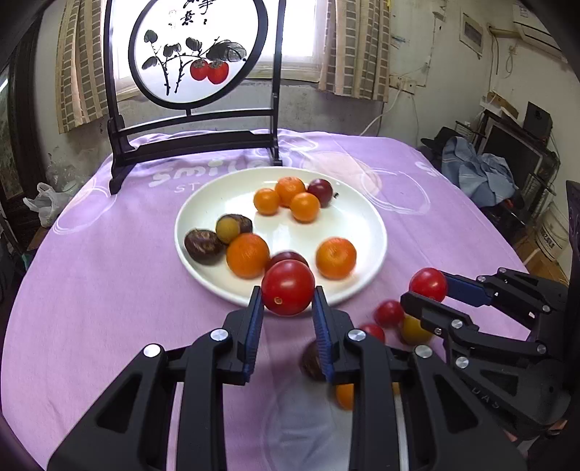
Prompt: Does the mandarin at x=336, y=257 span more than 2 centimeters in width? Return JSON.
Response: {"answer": true}

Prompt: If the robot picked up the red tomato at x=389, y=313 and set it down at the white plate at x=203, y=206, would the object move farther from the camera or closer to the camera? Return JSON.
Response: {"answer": "farther"}

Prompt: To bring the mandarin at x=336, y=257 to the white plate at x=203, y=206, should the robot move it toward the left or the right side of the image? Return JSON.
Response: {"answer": "left"}

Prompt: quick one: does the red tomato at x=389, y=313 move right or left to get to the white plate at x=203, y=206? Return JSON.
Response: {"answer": "left"}

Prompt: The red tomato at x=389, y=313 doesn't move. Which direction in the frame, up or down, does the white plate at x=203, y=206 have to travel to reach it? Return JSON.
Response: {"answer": "down"}

